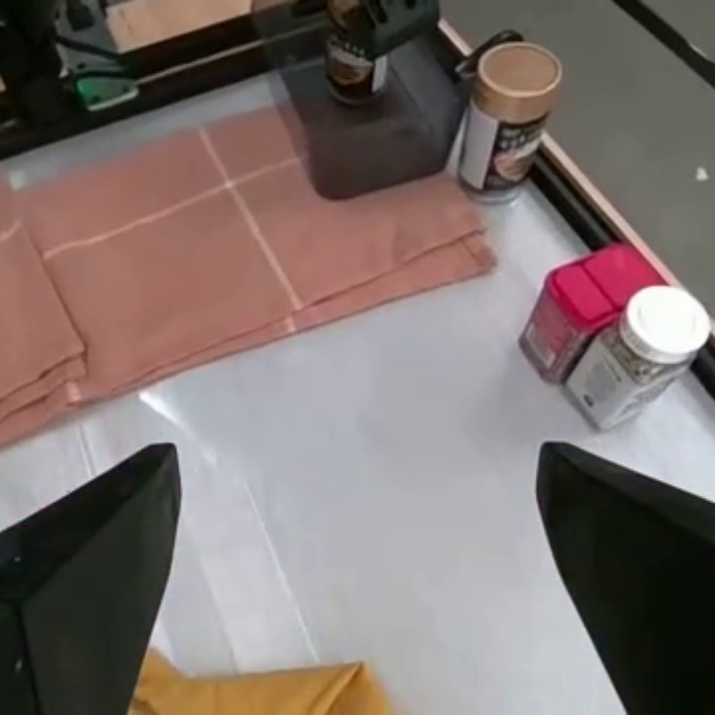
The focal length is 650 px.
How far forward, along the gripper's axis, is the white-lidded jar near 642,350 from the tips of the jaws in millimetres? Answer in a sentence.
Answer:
The fingertips would come level with the white-lidded jar near 642,350 after a forward move of 246 mm.
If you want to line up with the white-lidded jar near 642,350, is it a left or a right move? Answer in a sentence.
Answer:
Relative to the gripper, the white-lidded jar near 642,350 is on the right.
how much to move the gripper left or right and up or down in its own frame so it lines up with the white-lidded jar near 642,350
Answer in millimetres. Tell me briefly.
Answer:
You'd move 179 mm to the right and 66 mm down.
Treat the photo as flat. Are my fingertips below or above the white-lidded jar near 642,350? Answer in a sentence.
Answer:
The fingertips appear below the white-lidded jar near 642,350 in the photo.
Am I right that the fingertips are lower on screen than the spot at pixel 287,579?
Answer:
No.
